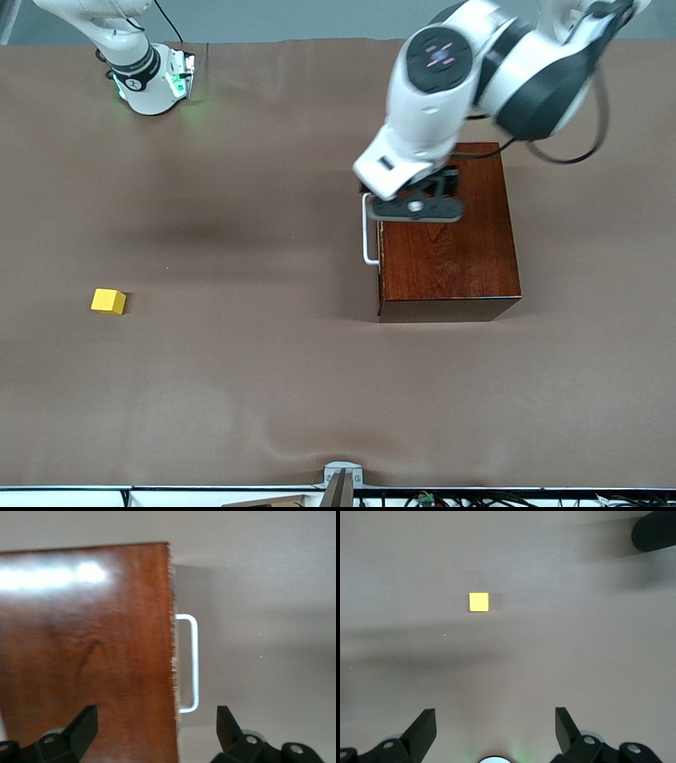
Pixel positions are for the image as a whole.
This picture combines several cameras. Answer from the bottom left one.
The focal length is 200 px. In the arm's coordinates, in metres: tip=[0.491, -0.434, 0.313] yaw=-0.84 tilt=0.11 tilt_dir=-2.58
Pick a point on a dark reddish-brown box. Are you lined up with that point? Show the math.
Dark reddish-brown box: at (84, 647)
Where the gripper would land: (163, 670)
Error right in the picture ≈ -0.102 m
Error up in the picture ≈ 0.032 m
Picture right, in the arm's axes = (cos(yaw), sin(yaw)) = (cos(-0.84), sin(-0.84)) = (0.667, -0.745)
Picture up, in the arm's axes = (-sin(yaw), cos(yaw)) = (0.745, 0.667)
Move = error right · picture right + error up · picture up = -0.102 · (0.667, -0.745) + 0.032 · (0.745, 0.667) = (-0.044, 0.097) m
Goal = tip + move = (0.491, -0.434) + (-0.044, 0.097) = (0.447, -0.337) m
Distance to move = √((-0.044)² + 0.097²) = 0.107 m
Lined up (within 0.02 m)? 0.107 ≥ 0.02, so no
